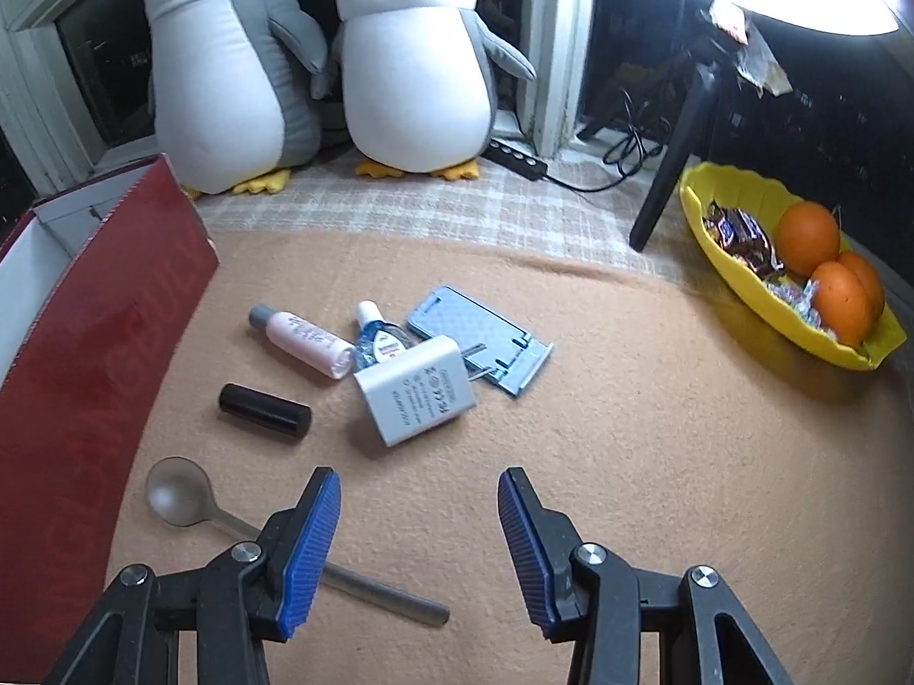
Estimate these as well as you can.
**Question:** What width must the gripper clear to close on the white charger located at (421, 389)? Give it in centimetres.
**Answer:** ~4.7 cm.

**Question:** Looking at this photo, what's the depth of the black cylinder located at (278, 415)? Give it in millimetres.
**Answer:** ~189 mm.

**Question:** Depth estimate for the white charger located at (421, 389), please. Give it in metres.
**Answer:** ~0.175 m.

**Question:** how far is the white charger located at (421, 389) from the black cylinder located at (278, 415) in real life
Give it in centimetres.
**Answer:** ~7.4 cm.

